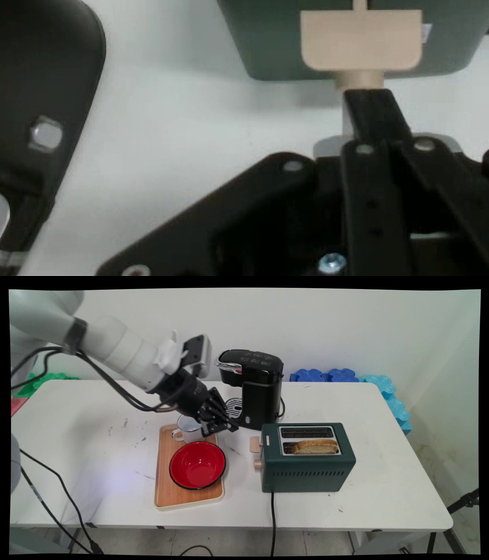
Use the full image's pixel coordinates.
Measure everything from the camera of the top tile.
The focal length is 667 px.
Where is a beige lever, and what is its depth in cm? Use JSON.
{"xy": [360, 38], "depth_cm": 25.7}
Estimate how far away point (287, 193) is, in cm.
13.5
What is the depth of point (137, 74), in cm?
42.4
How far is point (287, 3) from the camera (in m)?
0.285
